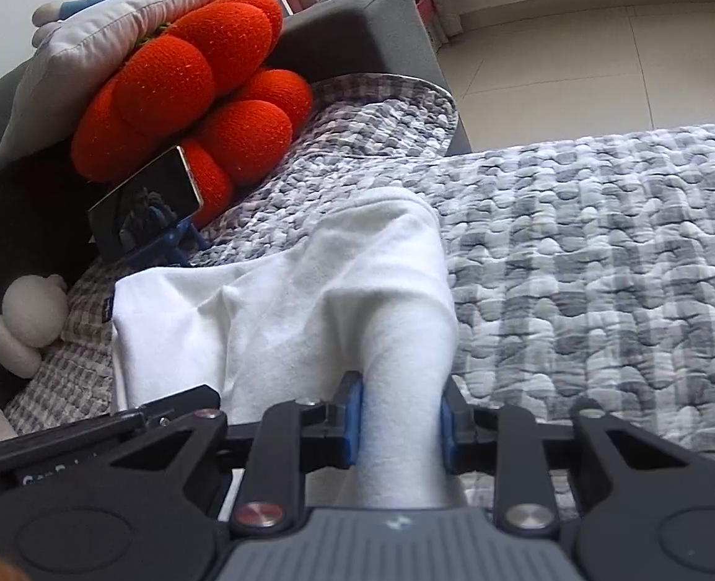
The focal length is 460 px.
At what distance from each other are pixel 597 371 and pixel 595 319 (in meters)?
0.033

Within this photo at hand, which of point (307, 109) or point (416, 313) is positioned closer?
point (416, 313)

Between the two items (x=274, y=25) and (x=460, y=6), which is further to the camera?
(x=460, y=6)

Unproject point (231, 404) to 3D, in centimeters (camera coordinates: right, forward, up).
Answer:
(-4.9, 17.0, -4.4)

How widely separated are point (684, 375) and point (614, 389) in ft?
0.119

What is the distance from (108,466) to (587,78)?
149.1 cm

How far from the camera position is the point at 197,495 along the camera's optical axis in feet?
0.230

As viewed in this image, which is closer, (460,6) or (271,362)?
(271,362)

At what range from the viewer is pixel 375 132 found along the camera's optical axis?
571mm

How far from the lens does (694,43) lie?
3.469 ft

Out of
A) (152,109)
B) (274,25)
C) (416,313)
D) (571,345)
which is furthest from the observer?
(274,25)

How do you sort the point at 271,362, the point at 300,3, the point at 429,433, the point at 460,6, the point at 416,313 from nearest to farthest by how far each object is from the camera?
the point at 429,433 < the point at 416,313 < the point at 271,362 < the point at 300,3 < the point at 460,6

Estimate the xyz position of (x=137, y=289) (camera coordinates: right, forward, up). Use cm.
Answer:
(-11.2, 21.5, 0.0)

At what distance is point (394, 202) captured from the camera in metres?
0.184

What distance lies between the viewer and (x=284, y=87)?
583 millimetres

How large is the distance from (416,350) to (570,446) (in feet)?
0.190

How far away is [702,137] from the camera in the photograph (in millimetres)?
275

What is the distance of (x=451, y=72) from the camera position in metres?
1.602

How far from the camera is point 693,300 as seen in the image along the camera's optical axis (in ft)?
0.647

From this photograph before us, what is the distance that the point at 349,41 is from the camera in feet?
1.976

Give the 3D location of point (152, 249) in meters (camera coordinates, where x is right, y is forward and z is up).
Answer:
(-0.224, 0.465, 0.042)

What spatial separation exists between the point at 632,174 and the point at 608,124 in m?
0.900

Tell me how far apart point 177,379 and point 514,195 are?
0.865ft
